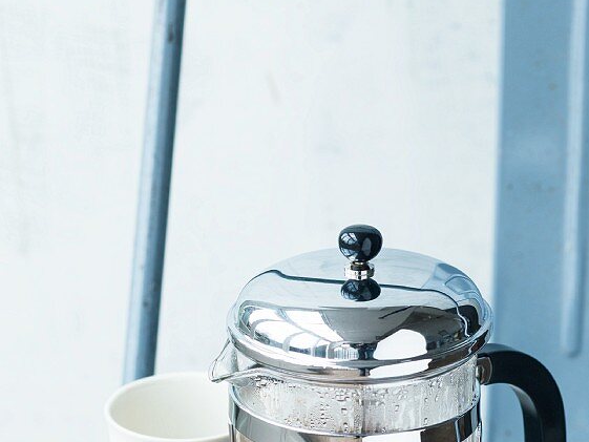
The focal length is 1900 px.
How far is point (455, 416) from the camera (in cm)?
75.8
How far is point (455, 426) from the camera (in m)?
0.758
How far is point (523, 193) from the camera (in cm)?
106.6
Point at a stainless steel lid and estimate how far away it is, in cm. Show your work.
Position in the image: (358, 314)
Edge pixels: (229, 319), (488, 308)
Size in pixels = sqrt((488 - 229)^2 + (319 - 308)^2) = 259 px
Real size ≈ 10.0 cm
Distance = focal length * real size / size in pixels = 1900 * 10.0 / 259 = 73.4 cm
